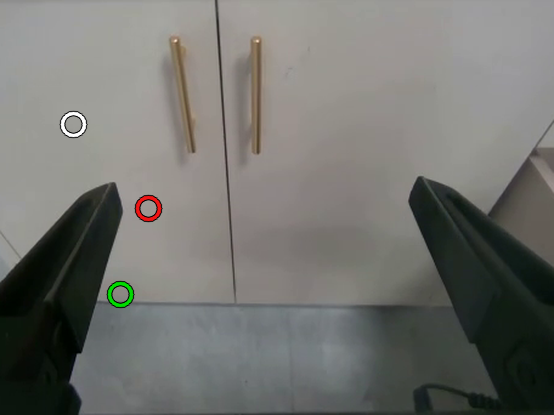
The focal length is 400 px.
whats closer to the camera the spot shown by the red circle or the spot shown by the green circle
the spot shown by the red circle

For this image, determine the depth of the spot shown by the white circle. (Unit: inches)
~16.8 inches

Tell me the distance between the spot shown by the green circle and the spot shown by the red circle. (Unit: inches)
~10.4 inches

